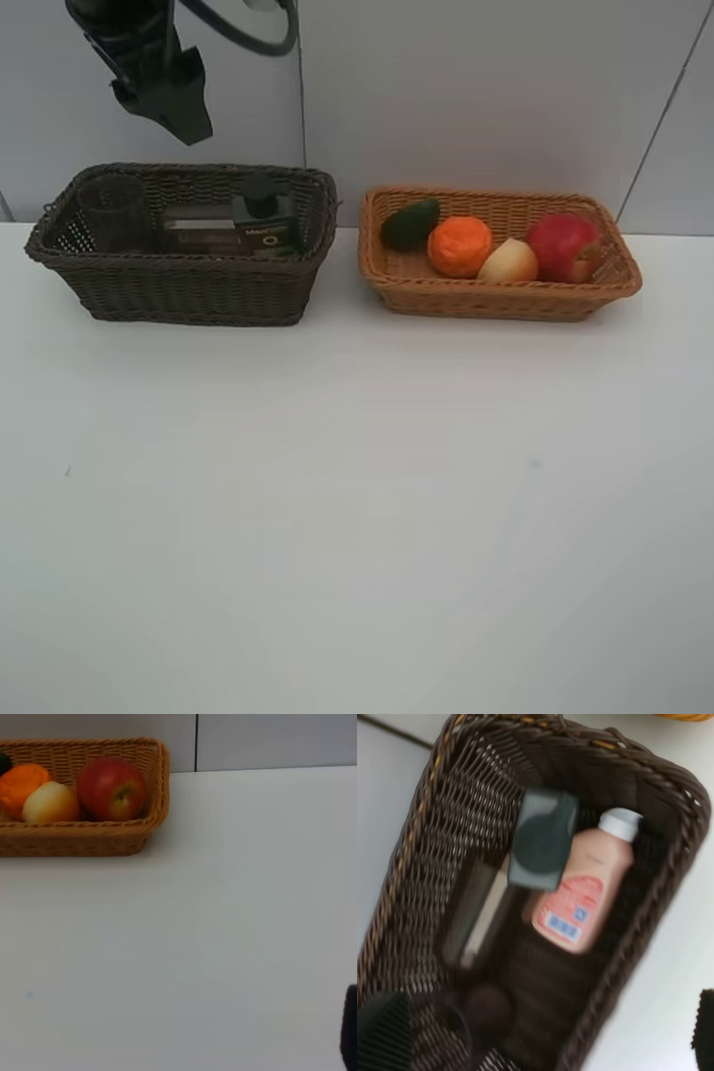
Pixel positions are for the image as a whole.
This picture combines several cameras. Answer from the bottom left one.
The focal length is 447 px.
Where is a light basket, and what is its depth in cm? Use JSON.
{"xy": [58, 837], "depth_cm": 50.0}
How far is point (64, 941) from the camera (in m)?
0.47
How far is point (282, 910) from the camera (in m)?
0.49
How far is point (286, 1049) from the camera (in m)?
0.39
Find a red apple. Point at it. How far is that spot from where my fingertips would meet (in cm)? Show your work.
Where the fingertips would meet: at (170, 1010), depth ≈ 12.0 cm
Red apple: at (113, 788), depth ≈ 52.6 cm
Ahead = object depth - fingertip depth = 52.6 - 12.0 = 40.6 cm
Right of the fingertips ≈ -5.1 cm
Down from the fingertips ≈ -15.6 cm
Straight-line distance = sqrt(ahead^2 + right^2 + down^2) = sqrt(40.6^2 + (-5.1)^2 + (-15.6)^2) = 43.8 cm
